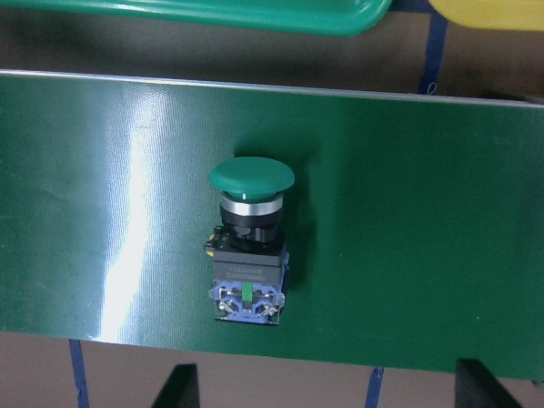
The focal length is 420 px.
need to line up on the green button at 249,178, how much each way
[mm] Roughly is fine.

Left: 31 millimeters and up: 72 millimeters

